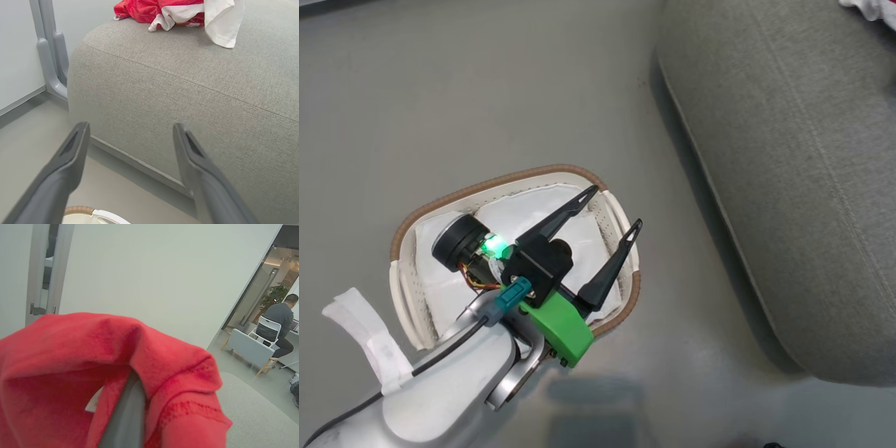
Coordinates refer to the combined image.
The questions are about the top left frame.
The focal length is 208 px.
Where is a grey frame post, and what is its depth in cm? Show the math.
Pixel: (48, 35)
Opposite edges: (37, 37), (62, 32)
Size in the image = √((62 - 37)² + (37 - 32)²) = 25 px
Real size ≈ 8.4 cm
Depth = focal length × real size / size in the image = 208 × 8.4 / 25 = 69.9 cm
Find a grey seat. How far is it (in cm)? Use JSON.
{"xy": [215, 90], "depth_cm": 33.2}
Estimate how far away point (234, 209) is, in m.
0.078
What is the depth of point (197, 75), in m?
0.346
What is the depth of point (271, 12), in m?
0.556
